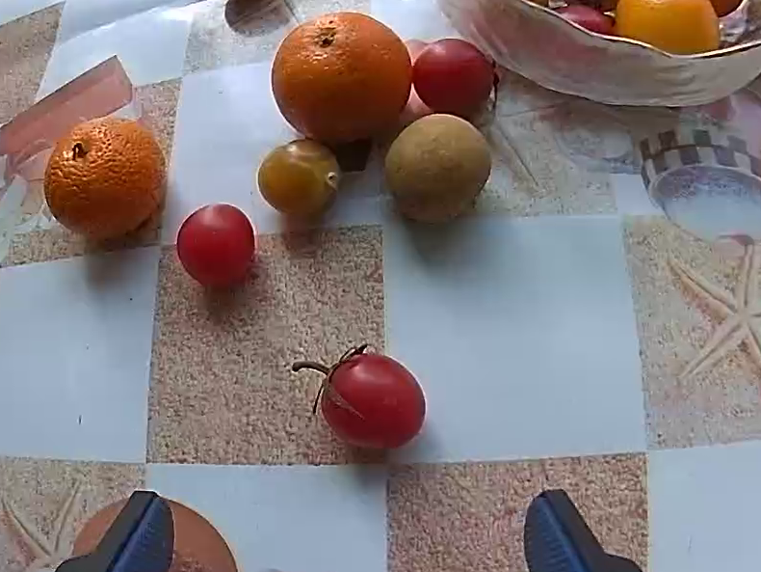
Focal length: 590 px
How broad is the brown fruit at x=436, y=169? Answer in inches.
It's about 1 in across.
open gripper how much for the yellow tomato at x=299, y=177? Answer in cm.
Best guess: 2 cm.
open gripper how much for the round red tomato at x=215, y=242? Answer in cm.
The round red tomato at x=215, y=242: about 2 cm.
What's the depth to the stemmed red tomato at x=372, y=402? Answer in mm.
I'd estimate 129 mm.
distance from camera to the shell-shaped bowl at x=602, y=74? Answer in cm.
12 cm or so.
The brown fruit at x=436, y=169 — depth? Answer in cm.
About 14 cm.
